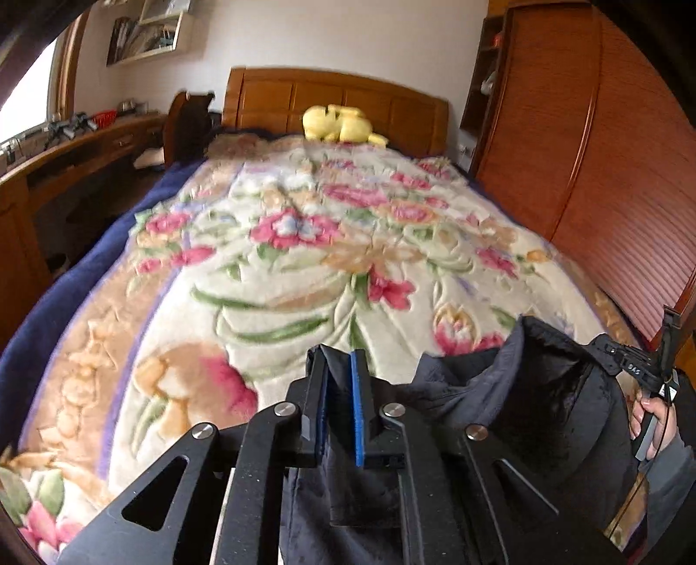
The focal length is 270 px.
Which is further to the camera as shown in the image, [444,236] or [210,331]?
[444,236]

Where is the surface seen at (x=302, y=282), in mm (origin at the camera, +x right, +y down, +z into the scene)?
(-61, -21, 425)

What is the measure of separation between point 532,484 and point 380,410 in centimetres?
5.3

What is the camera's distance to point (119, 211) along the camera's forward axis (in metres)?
0.717

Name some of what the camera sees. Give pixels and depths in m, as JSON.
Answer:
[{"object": "wooden headboard", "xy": [369, 100], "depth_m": 1.334}, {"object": "floral blanket", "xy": [304, 260], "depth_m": 0.472}, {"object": "yellow plush toy", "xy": [339, 124], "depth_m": 1.208}]

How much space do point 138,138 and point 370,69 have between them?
1455 millimetres

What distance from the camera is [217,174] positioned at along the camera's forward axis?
0.787 m

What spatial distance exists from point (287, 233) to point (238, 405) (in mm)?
374

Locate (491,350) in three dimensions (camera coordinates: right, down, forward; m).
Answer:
(0.229, 0.084, 0.356)

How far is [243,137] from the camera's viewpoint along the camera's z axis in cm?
113.5

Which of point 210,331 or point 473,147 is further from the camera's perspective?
point 473,147

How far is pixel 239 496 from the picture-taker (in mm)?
43

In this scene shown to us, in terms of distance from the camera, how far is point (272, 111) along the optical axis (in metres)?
1.303

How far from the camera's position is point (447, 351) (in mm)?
361

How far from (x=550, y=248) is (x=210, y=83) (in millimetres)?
1999

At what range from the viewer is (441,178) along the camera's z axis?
1.175 m

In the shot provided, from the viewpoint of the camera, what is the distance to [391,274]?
1.591 feet

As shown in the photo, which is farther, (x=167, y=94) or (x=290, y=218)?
(x=167, y=94)
